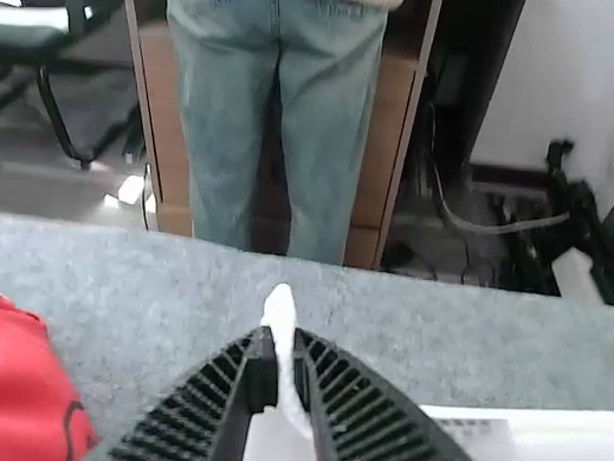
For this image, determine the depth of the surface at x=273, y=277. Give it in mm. 423
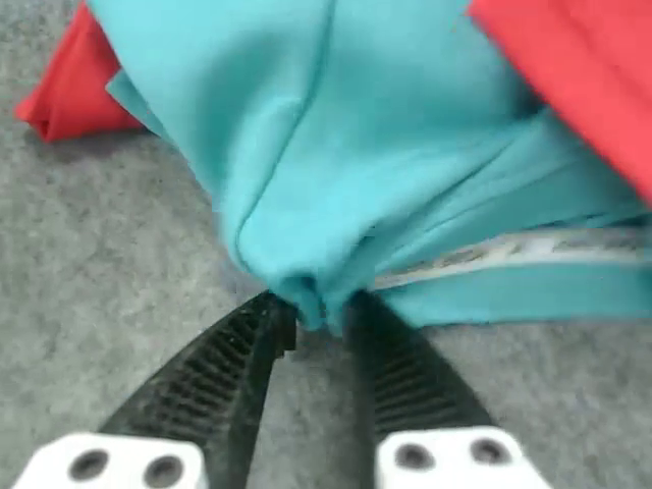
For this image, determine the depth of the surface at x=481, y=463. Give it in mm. 75
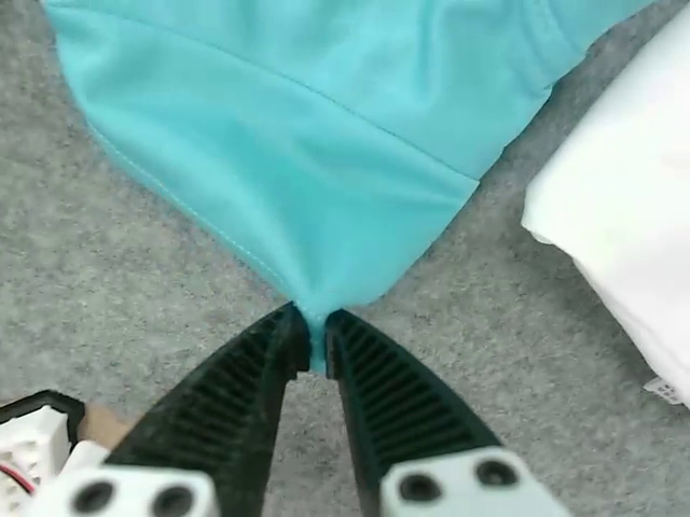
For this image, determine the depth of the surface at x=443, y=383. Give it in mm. 102
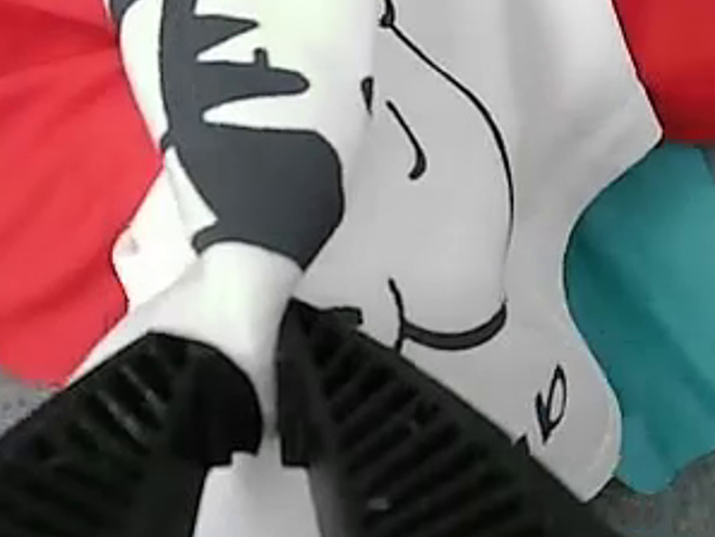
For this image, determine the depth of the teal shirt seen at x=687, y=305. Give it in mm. 369
